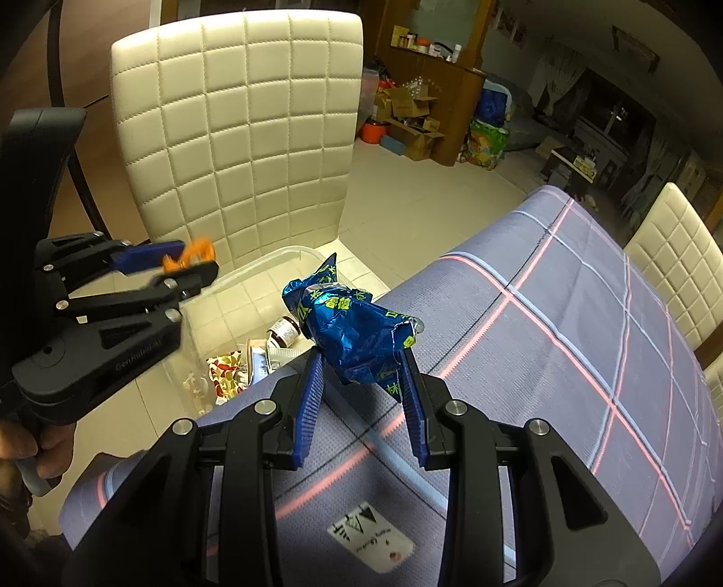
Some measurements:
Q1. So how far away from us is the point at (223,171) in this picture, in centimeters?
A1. 35.8 cm.

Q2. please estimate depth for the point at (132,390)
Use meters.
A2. 0.698 m.

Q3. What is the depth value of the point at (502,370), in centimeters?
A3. 17.1 cm.

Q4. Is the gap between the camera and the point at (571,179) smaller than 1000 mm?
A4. No.

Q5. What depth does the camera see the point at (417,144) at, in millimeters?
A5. 1911 mm.

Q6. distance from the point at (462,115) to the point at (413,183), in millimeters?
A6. 739 mm.

